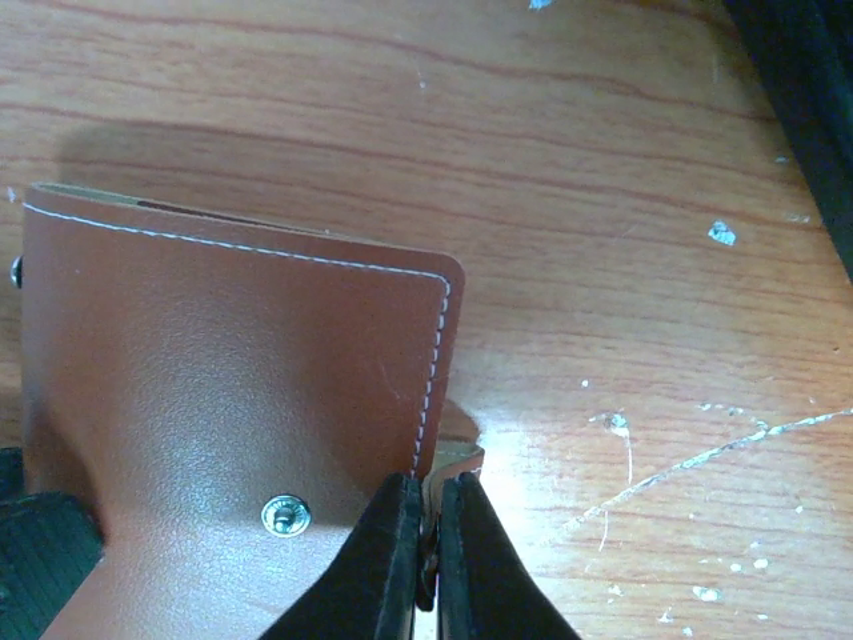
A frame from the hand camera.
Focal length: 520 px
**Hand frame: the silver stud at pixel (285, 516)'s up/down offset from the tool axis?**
down by 1.0 cm

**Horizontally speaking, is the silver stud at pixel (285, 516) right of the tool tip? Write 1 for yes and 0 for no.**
0

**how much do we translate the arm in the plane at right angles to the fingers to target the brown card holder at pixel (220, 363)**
left by 4.0 cm, up by 2.1 cm

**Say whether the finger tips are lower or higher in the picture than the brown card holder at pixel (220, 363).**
lower

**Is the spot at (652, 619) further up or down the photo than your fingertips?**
down

